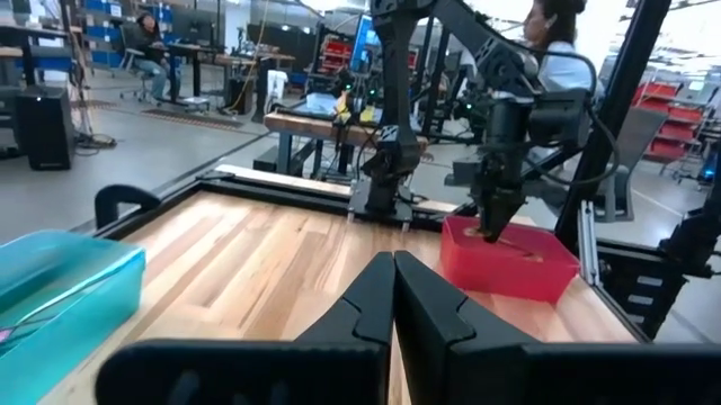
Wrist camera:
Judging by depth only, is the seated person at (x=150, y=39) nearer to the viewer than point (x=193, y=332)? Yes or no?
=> No
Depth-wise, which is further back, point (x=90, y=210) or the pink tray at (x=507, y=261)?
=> Point (x=90, y=210)
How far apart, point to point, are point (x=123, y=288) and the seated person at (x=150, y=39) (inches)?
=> Around 222.1 inches
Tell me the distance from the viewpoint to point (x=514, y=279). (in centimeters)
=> Around 51.9 centimeters
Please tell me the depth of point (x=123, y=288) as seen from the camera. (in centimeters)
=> Around 36.2 centimeters
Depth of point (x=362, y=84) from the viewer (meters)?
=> Around 1.683 meters
